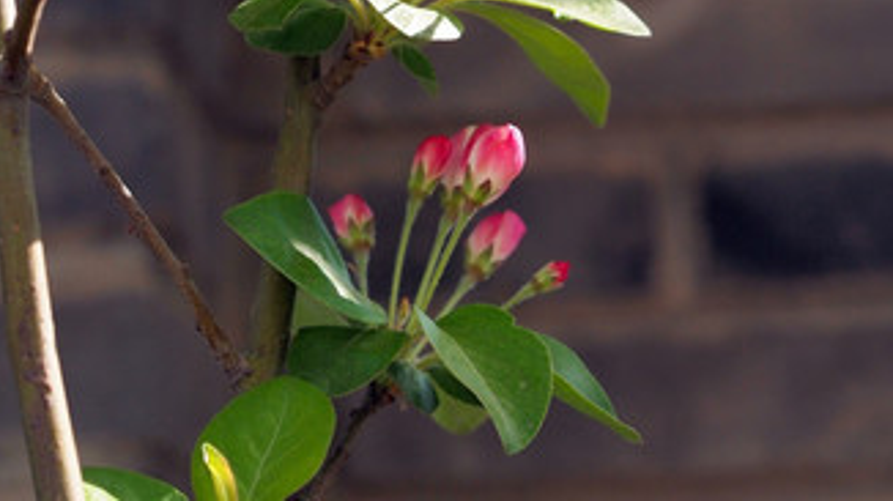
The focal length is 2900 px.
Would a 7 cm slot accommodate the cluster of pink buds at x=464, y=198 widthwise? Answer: yes
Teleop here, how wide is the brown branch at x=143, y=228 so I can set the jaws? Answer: 0.5 cm
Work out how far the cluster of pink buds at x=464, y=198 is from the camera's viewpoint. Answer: 79.5 cm
